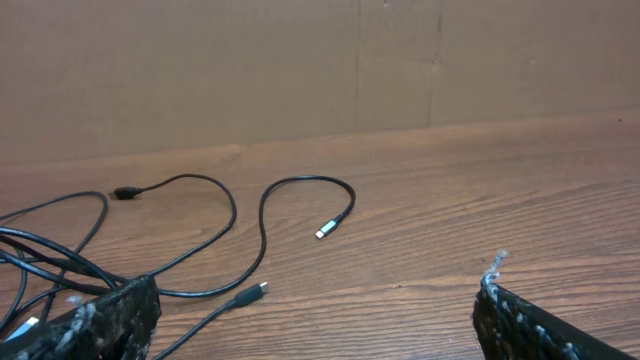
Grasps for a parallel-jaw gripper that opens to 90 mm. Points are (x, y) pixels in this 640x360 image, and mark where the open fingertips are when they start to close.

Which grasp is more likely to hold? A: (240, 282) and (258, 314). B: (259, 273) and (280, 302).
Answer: A

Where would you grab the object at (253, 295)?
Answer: [[244, 285], [255, 309]]

